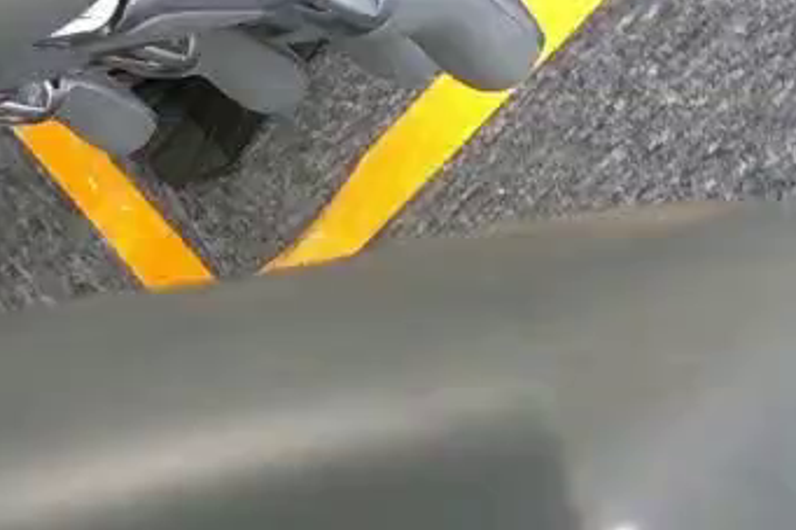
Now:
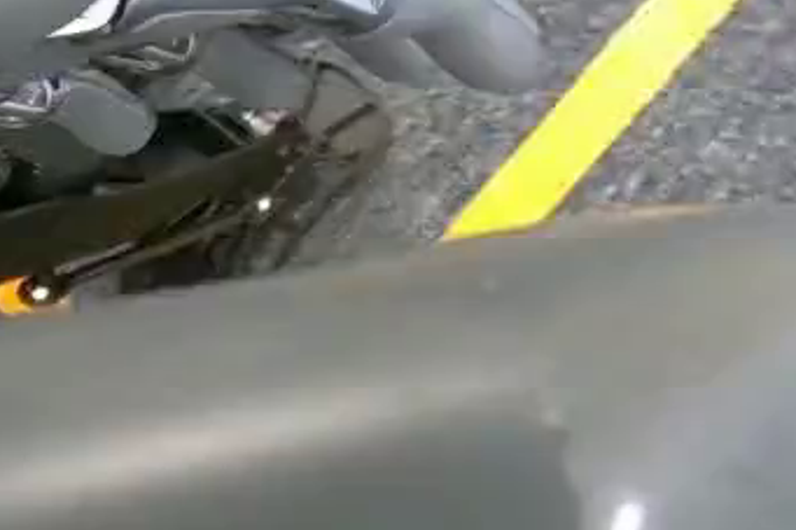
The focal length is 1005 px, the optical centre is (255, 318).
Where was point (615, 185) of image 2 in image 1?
[632, 15]
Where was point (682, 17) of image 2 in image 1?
out of view
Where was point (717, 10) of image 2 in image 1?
out of view
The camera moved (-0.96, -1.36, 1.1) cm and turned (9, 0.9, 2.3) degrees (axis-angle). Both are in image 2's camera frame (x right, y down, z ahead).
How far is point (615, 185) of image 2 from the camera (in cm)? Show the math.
In image 1: (632, 15)
Lens distortion: small
Corrected for the turn = (632, 15) rotated by (-9, -0.9, -2.3) degrees = (593, 168)
Shift in x = 593 - 615 = -22 px
Pixels from centre = 593 - 255 = 338 px
Depth = (focal length * move right - pixels from centre * move ahead) / shift = (1005 * (-0.96) - 338 * 1.1) / (-22) = (-964.8 - 371.8) / (-22) = -1336.6 / (-22) = 60.8 cm
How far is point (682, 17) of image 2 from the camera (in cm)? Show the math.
In image 1: out of view, so can't triangulate
Estimated depth: about 60.6 cm
